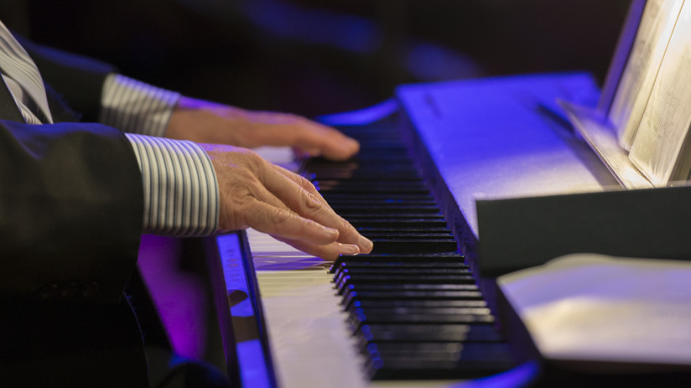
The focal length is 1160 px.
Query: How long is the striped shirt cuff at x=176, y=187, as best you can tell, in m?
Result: approximately 0.085 m
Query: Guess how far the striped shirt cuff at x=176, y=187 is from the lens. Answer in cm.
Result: approximately 90.3 cm
